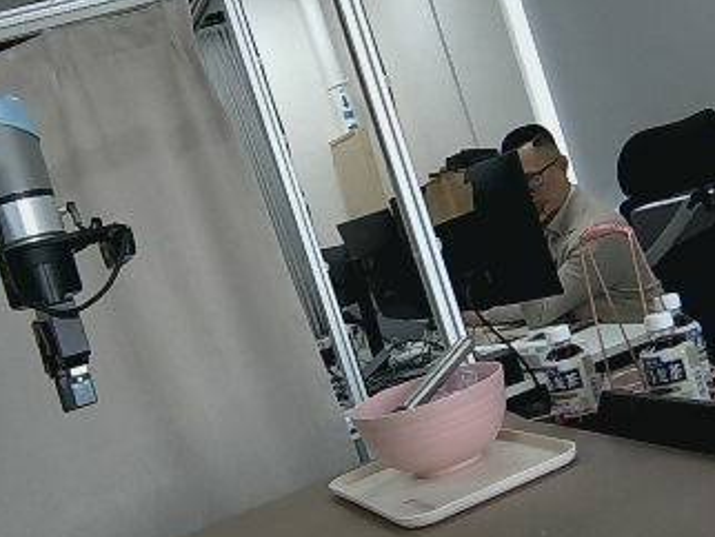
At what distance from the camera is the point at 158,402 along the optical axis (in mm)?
1924

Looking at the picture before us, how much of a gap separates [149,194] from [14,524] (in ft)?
2.16

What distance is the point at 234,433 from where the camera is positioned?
196.8cm

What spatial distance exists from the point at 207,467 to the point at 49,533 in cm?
30.6

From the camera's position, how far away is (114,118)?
1986 millimetres

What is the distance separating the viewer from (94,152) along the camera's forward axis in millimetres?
1965

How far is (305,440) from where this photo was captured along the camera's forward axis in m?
2.02

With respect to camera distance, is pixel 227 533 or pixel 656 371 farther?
pixel 227 533

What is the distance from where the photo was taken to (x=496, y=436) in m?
1.23

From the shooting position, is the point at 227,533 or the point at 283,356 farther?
the point at 283,356

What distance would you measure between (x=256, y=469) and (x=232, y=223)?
0.48m

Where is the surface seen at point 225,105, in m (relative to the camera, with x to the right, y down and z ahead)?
(-0.268, -0.331, 2.091)

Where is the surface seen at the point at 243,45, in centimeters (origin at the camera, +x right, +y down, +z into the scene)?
(-23.3, -45.4, 210.2)

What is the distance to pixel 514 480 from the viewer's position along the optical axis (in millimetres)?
1070

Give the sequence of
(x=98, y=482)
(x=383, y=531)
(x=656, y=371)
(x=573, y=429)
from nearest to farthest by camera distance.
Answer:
(x=383, y=531) < (x=656, y=371) < (x=573, y=429) < (x=98, y=482)

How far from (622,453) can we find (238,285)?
3.557 feet

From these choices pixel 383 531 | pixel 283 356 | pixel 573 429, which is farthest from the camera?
pixel 283 356

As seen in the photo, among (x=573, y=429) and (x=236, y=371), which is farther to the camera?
(x=236, y=371)

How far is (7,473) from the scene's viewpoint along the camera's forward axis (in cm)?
182.4

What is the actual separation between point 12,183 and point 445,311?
0.67 meters

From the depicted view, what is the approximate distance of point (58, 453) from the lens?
73.05 inches

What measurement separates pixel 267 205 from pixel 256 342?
29.8 centimetres

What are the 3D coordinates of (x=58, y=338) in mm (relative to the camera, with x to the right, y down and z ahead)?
(-284, 67, 974)
